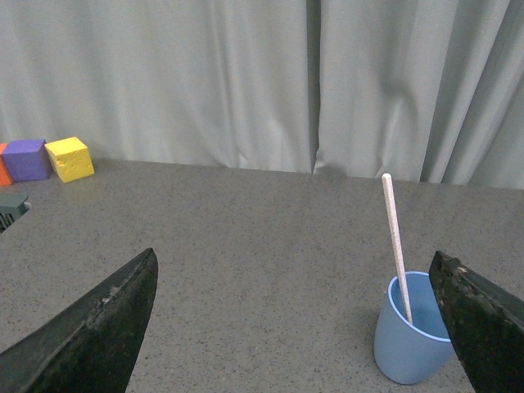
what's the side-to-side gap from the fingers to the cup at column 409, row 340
120 millimeters right, roughly.

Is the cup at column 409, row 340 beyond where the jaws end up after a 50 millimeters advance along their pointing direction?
Yep.

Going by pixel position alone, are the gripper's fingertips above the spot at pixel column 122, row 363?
Yep.

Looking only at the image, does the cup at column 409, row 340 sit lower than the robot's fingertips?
Yep.

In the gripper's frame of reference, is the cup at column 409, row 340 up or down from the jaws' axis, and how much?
Roughly 182 millimeters down.

